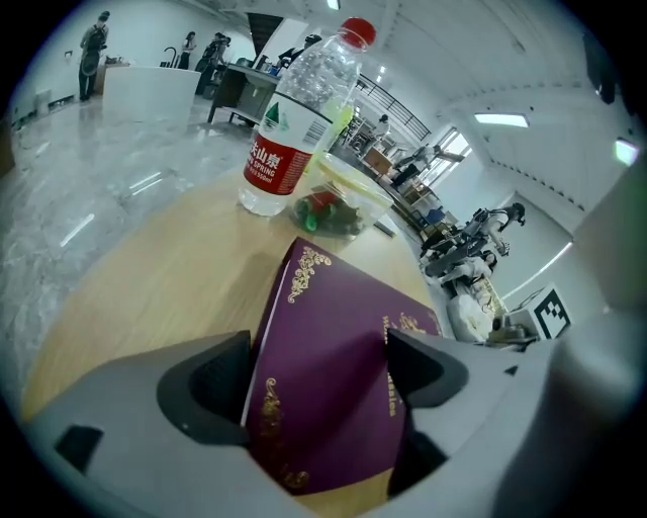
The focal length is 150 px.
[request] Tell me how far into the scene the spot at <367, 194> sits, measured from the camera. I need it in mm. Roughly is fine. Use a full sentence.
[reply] The camera is separated from the spot at <367, 194> by 179 millimetres.
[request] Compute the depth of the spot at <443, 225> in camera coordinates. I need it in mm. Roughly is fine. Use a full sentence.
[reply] Measured from the camera, the spot at <443, 225> is 2821 millimetres away.
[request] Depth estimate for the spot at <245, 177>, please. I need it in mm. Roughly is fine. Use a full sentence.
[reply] As far as I can tell, the spot at <245, 177> is 141 millimetres from the camera.
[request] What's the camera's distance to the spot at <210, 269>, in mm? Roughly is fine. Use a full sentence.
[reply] The camera depth at the spot at <210, 269> is 109 millimetres.
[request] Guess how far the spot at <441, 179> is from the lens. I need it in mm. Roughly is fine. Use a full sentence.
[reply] Measured from the camera, the spot at <441, 179> is 4020 millimetres away.
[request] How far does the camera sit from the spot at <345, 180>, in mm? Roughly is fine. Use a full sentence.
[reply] The estimated depth of the spot at <345, 180> from the camera is 157 millimetres.
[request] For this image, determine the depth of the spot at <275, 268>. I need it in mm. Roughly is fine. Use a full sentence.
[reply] The estimated depth of the spot at <275, 268> from the camera is 145 millimetres.
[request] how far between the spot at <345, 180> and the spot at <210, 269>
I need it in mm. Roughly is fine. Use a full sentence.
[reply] The Euclidean distance from the spot at <345, 180> to the spot at <210, 269> measures 158 millimetres.
